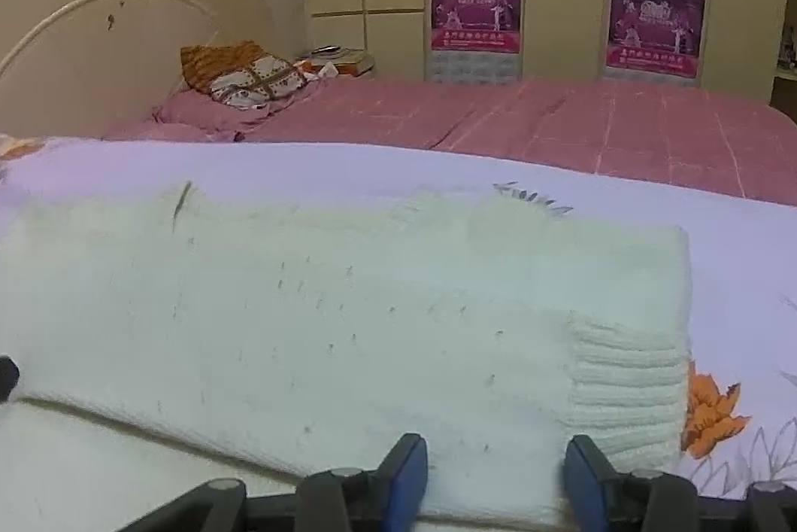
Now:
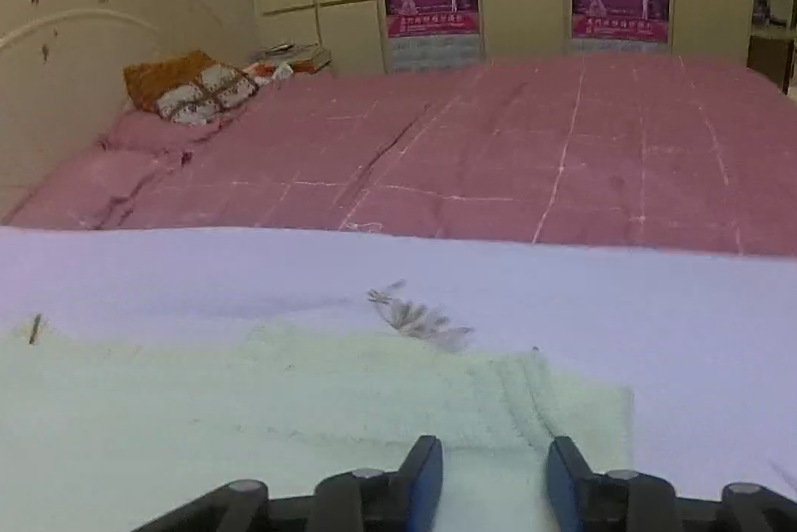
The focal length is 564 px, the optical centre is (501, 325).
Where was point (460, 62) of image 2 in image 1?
[498, 79]
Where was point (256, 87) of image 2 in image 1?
[304, 81]
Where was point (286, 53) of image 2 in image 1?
[332, 54]
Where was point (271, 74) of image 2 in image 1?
[317, 71]
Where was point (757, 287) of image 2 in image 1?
[768, 212]
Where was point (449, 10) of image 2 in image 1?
[491, 29]
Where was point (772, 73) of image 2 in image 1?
[793, 114]
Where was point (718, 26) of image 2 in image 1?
[745, 65]
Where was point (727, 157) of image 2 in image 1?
[745, 178]
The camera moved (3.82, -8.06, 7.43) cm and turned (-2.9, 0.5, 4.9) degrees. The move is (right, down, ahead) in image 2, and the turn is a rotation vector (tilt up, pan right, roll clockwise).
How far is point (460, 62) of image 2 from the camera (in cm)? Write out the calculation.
Match in image 1: (498, 79)
Lens distortion: too large to triangulate
Depth by eye ≈ 212.8 cm
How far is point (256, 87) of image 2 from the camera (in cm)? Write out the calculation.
Match in image 1: (304, 81)
Lens distortion: too large to triangulate
Depth by eye ≈ 163.1 cm
